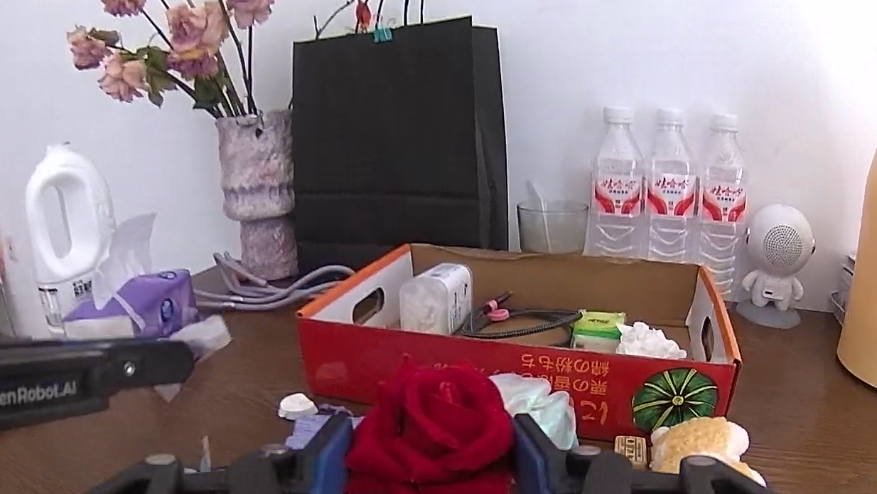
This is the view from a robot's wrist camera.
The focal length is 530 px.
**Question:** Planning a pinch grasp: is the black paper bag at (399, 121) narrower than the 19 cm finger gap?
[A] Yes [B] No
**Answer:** [B]

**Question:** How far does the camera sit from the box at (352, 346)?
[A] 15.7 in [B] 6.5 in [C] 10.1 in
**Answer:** [A]

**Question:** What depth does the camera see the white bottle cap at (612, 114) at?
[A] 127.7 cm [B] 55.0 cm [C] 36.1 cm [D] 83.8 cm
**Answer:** [B]

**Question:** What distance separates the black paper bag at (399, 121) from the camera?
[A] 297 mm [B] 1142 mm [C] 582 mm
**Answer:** [C]

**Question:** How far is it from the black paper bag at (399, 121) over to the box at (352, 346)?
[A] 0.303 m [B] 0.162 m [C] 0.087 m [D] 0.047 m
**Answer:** [A]

